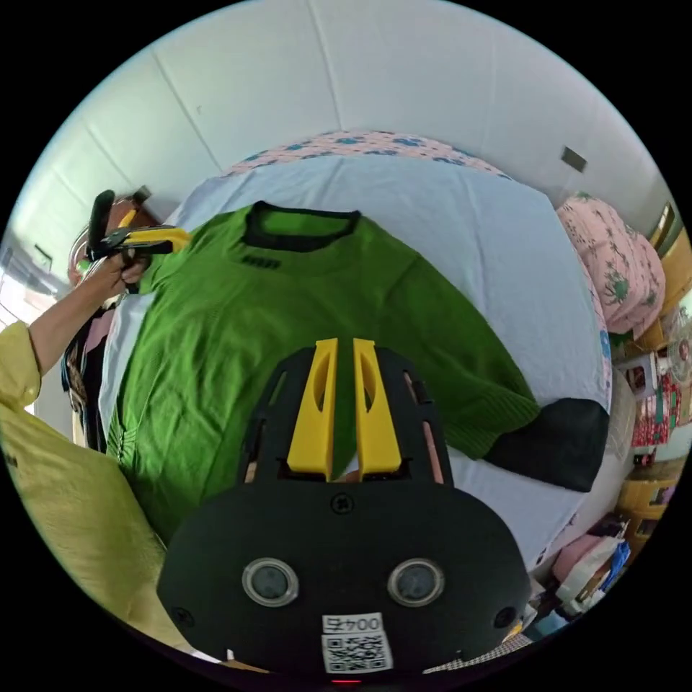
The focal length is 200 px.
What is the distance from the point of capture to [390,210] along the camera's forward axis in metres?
0.284

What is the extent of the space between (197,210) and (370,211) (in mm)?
521

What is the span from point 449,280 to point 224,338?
309 millimetres

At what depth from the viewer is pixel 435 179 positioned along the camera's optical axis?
11.96 inches

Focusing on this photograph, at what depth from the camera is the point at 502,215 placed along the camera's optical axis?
10.09 inches

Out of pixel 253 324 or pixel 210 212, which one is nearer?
pixel 253 324

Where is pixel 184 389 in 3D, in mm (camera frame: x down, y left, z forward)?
(60, 239, 234)

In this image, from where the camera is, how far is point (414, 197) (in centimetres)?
29.0

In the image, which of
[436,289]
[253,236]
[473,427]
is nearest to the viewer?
[473,427]

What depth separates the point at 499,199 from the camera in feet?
0.886

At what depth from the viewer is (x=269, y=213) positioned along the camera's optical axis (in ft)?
1.047

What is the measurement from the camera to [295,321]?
0.231m

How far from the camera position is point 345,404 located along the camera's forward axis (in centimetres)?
19.4

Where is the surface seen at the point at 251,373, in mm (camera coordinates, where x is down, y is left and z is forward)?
(30, 113, 222)

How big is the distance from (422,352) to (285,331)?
6.23 inches

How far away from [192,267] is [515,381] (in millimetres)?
558

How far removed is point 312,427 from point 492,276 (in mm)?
297

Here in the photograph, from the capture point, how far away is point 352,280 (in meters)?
0.244

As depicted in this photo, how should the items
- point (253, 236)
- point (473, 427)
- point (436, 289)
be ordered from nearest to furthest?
point (473, 427)
point (436, 289)
point (253, 236)

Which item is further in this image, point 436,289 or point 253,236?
point 253,236

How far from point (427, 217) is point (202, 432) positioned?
1.519 feet

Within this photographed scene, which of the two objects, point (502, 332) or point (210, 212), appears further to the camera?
point (210, 212)

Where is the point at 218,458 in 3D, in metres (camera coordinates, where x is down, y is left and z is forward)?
(0.139, 0.161, 0.199)
